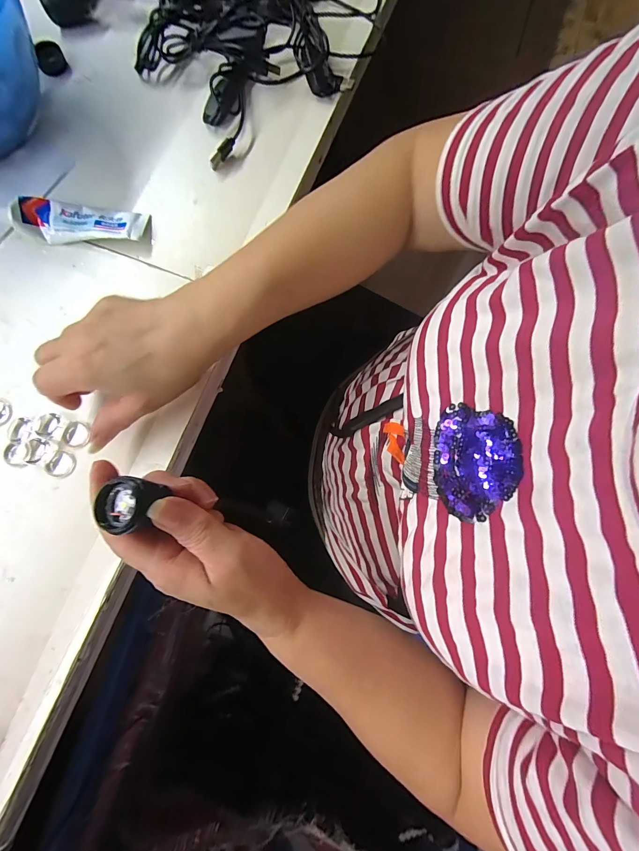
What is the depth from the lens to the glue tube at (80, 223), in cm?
30.1
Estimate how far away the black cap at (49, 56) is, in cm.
33.6
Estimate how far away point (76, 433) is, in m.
0.271
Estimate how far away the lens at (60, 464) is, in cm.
26.6
